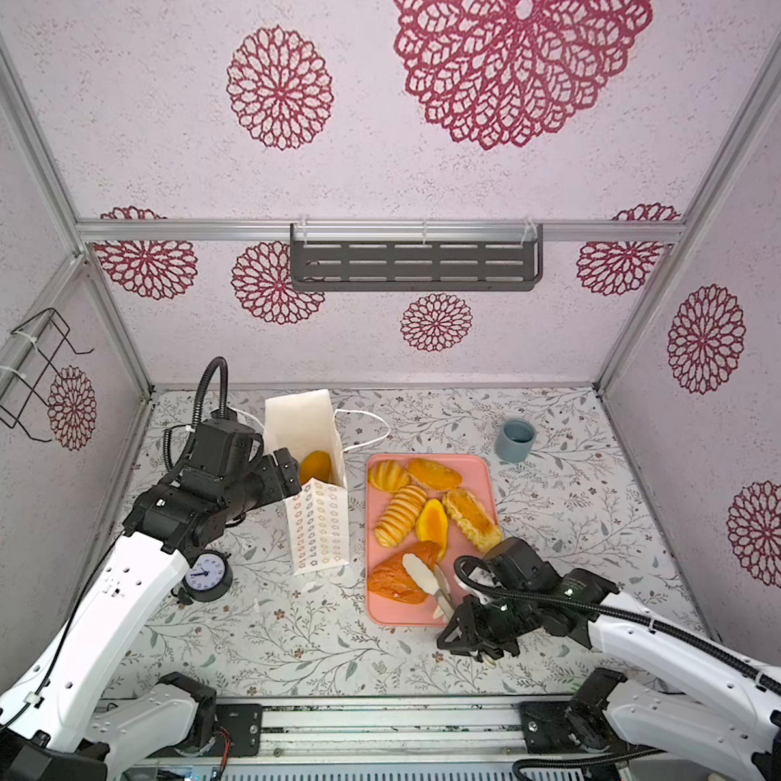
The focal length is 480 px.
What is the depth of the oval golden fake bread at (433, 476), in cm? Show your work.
Real size ≈ 11.3 cm
Opposite edges: (407, 466), (459, 485)
Size in the image = √((459 − 407)² + (485 − 466)²) = 55 px
Depth = focal length × real size ÷ size in the image = 480 × 11.3 ÷ 55 = 98.6 cm
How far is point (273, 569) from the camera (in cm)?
92.9
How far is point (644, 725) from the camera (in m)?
0.59
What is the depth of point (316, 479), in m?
0.74
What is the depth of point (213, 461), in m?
0.54
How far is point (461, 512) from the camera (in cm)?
96.3
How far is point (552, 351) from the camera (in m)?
1.22
